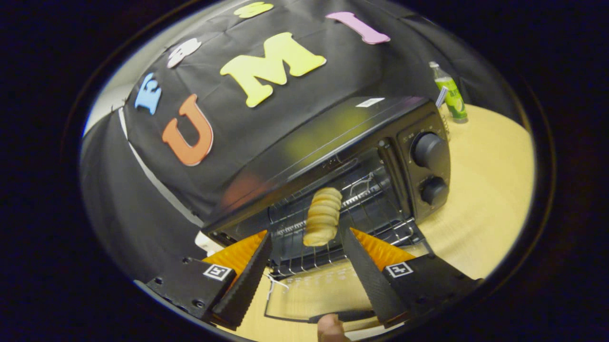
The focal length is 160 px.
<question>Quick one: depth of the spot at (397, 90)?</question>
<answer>~42 cm</answer>
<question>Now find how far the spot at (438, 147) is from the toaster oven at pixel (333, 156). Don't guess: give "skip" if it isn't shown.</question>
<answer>~9 cm</answer>
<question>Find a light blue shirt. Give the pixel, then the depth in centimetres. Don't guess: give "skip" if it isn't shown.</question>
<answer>skip</answer>
